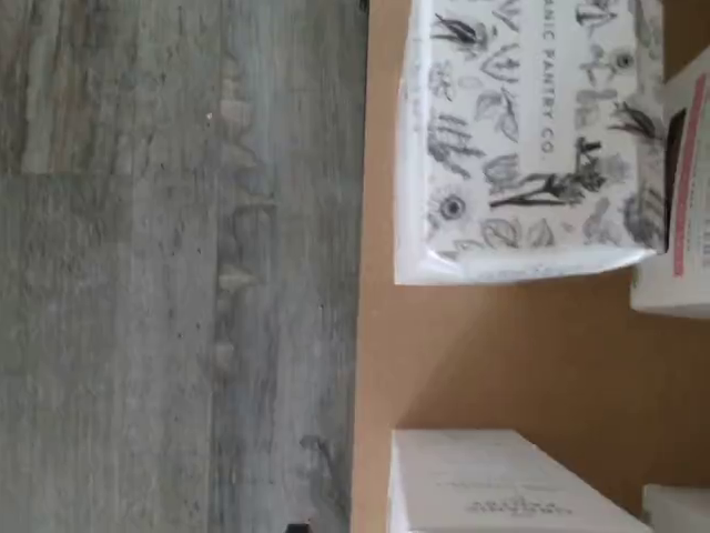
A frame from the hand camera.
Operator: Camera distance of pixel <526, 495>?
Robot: Around 210 mm
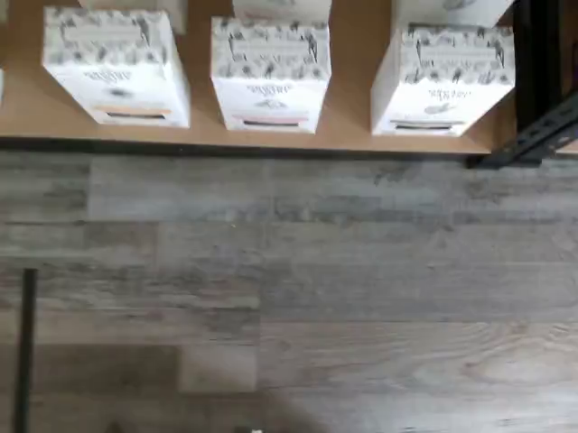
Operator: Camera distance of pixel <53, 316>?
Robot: Around 758 mm
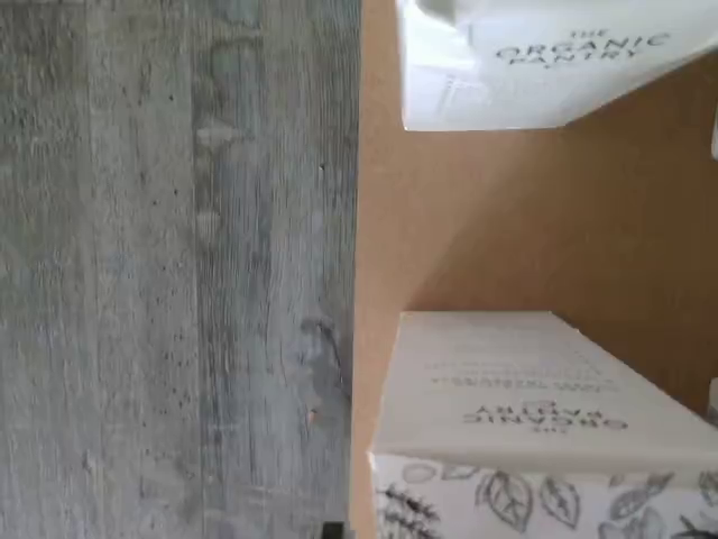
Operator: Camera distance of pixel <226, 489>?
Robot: Around 385 mm
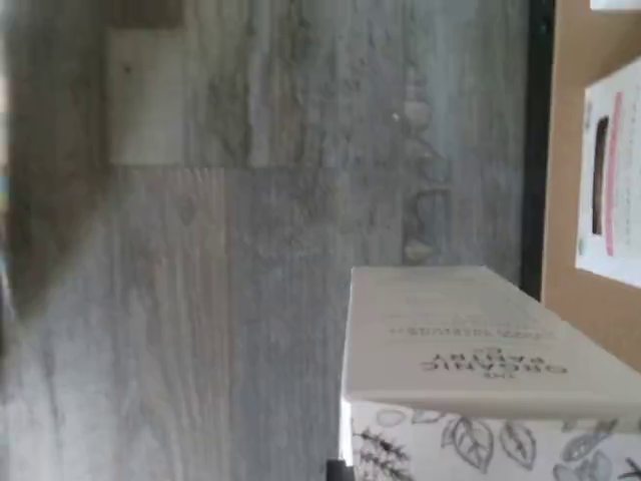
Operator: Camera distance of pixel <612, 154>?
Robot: Around 353 mm
